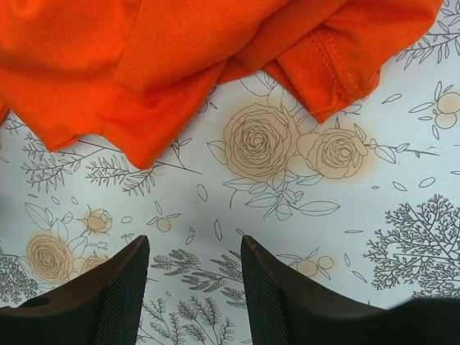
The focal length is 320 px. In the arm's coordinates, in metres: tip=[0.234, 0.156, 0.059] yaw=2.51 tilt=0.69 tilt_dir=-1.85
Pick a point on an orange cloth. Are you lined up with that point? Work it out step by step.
Orange cloth: pixel (123, 70)
Going straight down, the gripper lands at: (216, 216)
Error right in the image ~ -0.041 m
Error up in the image ~ 0.079 m
Image right, in the arm's axes = (cos(yaw), sin(yaw)) = (cos(2.51), sin(2.51)) = (-0.807, 0.590)
Image up, in the arm's axes = (-sin(yaw), cos(yaw)) = (-0.590, -0.807)
Move = error right * image right + error up * image up = -0.041 * (-0.807, 0.590) + 0.079 * (-0.590, -0.807) = (-0.014, -0.088) m
Target = tip + move = (0.234, 0.156) + (-0.014, -0.088) = (0.220, 0.068) m
Distance to move = sqrt((-0.014)**2 + (-0.088)**2) = 0.089 m
Lined up (within 0.02 m)? 0.089 >= 0.02, so no
